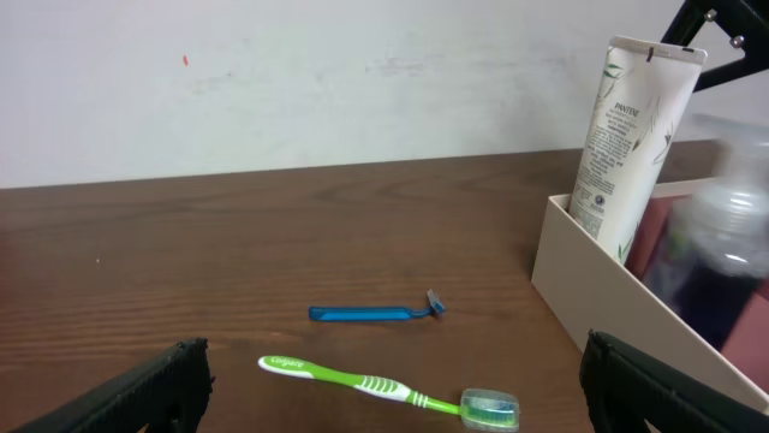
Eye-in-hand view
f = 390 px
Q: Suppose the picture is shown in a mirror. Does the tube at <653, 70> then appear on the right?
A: no
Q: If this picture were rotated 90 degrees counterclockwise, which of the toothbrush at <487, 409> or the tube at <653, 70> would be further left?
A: the tube
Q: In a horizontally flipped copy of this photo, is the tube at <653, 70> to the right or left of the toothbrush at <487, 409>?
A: left
